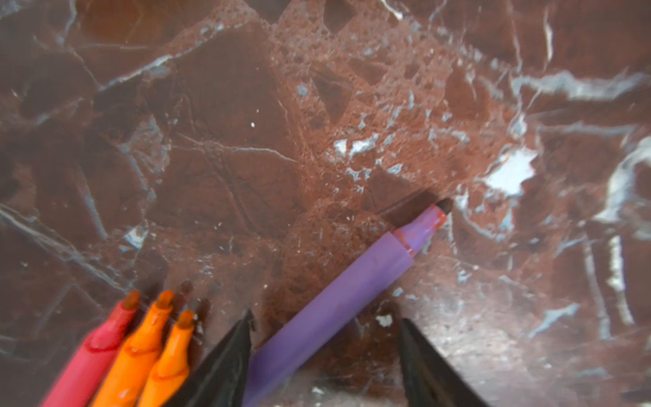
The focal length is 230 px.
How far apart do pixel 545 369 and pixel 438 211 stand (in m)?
0.074

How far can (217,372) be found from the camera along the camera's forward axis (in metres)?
0.068

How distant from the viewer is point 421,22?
0.100 m

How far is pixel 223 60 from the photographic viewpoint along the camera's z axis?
11.0 centimetres

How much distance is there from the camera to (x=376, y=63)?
101 millimetres

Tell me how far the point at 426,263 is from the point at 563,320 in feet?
0.184

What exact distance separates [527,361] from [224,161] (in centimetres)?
15.2

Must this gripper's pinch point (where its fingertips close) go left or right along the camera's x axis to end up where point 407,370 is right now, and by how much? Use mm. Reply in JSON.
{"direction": "right", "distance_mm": 32}

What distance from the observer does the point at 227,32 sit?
110 millimetres

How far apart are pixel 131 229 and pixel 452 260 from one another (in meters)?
0.151

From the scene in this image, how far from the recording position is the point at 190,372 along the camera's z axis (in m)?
0.108

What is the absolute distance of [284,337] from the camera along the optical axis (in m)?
0.090

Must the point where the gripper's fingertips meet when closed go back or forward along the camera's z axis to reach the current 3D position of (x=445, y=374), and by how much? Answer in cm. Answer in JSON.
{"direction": "back", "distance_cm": 2.9}

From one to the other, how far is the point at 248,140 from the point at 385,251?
0.251 ft

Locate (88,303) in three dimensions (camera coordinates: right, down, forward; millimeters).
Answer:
(-119, 48, 115)

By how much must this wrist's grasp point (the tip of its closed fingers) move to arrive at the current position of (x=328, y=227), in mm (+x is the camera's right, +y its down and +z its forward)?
(3, -40, 8)

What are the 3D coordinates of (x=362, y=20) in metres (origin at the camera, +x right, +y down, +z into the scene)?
(0.017, -0.076, 0.102)

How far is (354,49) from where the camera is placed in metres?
0.103

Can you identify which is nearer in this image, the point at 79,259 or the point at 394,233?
the point at 394,233

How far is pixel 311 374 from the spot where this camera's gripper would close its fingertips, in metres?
0.023

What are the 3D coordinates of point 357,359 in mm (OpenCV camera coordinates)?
(14, 64, 100)

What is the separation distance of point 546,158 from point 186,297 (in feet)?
0.552

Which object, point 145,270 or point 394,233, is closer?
point 394,233

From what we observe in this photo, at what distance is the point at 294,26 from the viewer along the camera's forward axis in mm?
106
